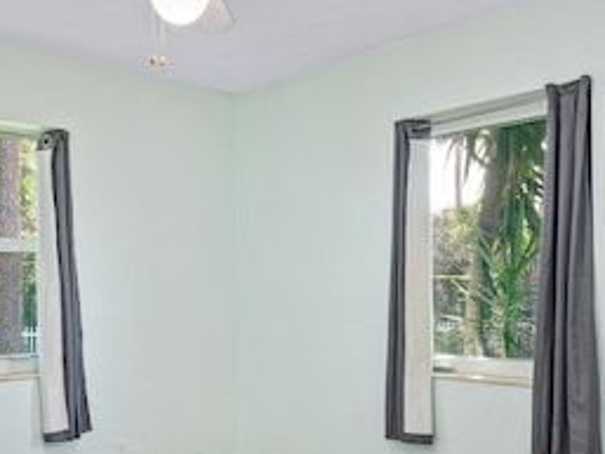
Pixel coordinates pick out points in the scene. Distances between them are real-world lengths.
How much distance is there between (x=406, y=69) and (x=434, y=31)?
0.74 feet

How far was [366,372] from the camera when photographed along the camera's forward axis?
4169 mm

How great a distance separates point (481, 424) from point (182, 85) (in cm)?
260

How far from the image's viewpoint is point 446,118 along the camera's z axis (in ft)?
13.2

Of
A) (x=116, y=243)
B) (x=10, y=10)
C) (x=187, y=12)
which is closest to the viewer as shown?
(x=187, y=12)

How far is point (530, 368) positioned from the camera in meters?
3.68

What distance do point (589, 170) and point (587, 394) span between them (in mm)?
939

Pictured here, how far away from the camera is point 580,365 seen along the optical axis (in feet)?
10.8

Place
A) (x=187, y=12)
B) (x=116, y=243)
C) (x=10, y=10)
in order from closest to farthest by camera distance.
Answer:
(x=187, y=12), (x=10, y=10), (x=116, y=243)

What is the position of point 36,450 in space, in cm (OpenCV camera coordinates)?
(-139, 117, 372)

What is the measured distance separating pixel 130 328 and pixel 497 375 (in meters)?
1.99

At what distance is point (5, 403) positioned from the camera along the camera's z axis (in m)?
3.62

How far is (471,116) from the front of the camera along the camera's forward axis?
396cm

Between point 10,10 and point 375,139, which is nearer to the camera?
point 10,10

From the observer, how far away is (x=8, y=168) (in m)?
3.86

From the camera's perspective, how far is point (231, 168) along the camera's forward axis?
4958 millimetres

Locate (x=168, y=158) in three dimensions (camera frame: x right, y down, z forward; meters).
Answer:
(-0.83, -0.41, 4.55)

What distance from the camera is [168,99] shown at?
4.58 metres

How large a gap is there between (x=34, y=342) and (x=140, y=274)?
0.75 metres

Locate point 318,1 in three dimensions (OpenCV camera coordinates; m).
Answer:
(0.05, -1.00, 3.51)

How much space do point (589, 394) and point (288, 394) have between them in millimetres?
1821

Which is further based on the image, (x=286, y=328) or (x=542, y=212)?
(x=286, y=328)

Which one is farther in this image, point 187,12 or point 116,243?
point 116,243
